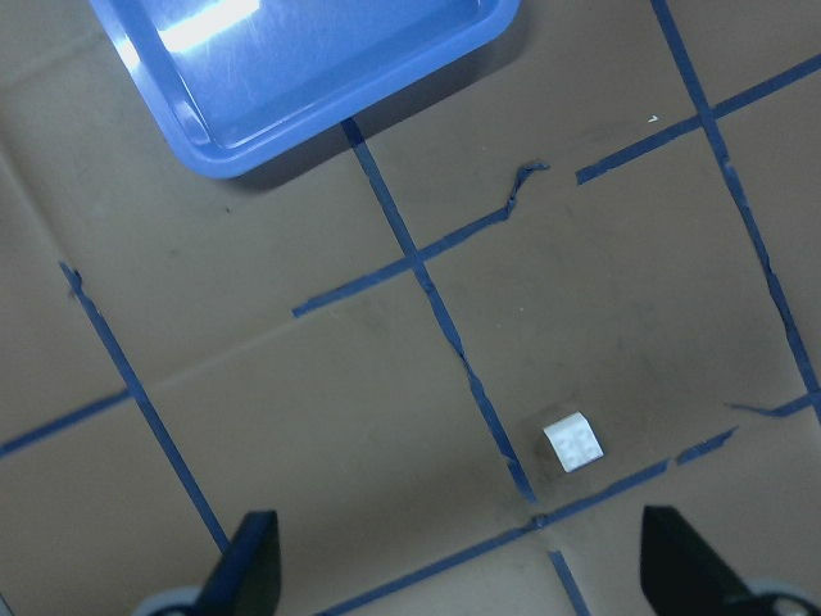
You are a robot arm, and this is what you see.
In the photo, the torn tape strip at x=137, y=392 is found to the left of the gripper.
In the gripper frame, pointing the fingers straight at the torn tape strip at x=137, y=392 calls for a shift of 228 millimetres left and 42 millimetres down.
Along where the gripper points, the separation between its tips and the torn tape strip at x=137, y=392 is 303 millimetres.
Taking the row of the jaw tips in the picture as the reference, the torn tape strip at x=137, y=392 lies above it.
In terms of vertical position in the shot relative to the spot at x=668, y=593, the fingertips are further up.
